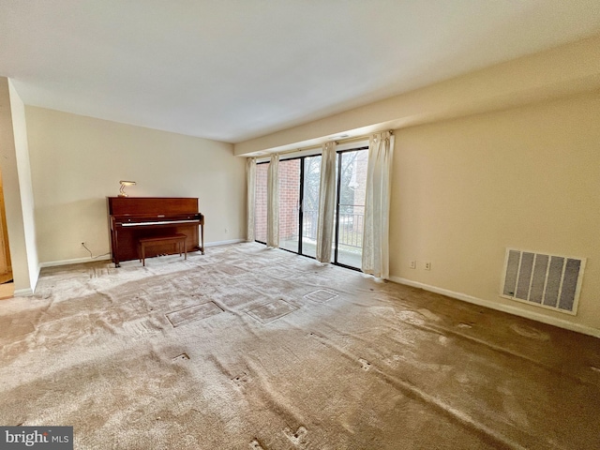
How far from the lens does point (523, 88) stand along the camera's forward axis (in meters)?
1.97

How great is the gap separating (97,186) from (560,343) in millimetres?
6216

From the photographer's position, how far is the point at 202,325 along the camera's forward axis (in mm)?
2139

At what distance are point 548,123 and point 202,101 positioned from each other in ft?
12.4

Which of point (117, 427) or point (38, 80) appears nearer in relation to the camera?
point (117, 427)

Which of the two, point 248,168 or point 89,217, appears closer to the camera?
point 89,217

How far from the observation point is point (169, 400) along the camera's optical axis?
135 cm

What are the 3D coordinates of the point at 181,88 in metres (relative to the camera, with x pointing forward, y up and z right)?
(2.70, 1.57, -1.37)

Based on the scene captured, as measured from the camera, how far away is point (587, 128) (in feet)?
6.71

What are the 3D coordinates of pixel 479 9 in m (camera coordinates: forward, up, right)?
(1.48, 1.36, 1.13)

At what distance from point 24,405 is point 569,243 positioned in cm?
421

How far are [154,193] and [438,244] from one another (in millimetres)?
4955

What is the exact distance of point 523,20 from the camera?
1.54 m

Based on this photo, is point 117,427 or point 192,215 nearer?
point 117,427

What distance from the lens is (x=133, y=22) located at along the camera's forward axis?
1.66m

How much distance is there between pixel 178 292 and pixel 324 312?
1790 millimetres

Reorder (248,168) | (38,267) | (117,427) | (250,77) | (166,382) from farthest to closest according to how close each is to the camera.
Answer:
(248,168), (38,267), (250,77), (166,382), (117,427)

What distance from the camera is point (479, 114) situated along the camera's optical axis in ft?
8.43

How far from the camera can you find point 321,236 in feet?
13.6

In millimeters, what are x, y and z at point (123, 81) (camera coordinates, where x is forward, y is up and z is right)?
(2535, 1562, -1918)

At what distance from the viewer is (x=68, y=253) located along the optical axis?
151 inches

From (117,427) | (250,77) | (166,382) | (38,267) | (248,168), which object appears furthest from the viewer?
(248,168)

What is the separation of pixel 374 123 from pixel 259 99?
149 cm
